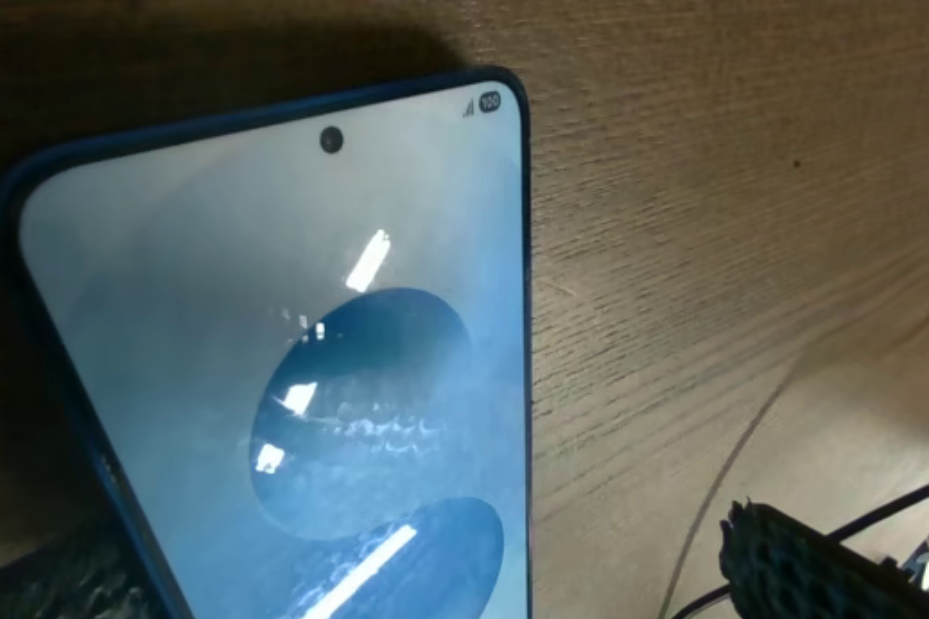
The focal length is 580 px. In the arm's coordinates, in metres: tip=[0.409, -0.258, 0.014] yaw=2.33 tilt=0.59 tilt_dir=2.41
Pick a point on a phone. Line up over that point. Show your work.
Phone: pixel (264, 257)
Where the gripper would land: (416, 480)
Error right in the picture ≈ -0.022 m
Error up in the picture ≈ 0.048 m
Picture right, in the arm's axes = (cos(yaw), sin(yaw)) = (cos(2.33), sin(2.33)) = (-0.688, 0.725)
Picture up, in the arm's axes = (-sin(yaw), cos(yaw)) = (-0.725, -0.688)
Move = error right * picture right + error up * picture up = -0.022 * (-0.688, 0.725) + 0.048 * (-0.725, -0.688) = (-0.020, -0.049) m
Target = tip + move = (0.409, -0.258) + (-0.020, -0.049) = (0.389, -0.307) m
Length of the move = sqrt((-0.020)^2 + (-0.049)^2) = 0.053 m
Already lined up (within 0.02 m)? 0.053 >= 0.02, so no
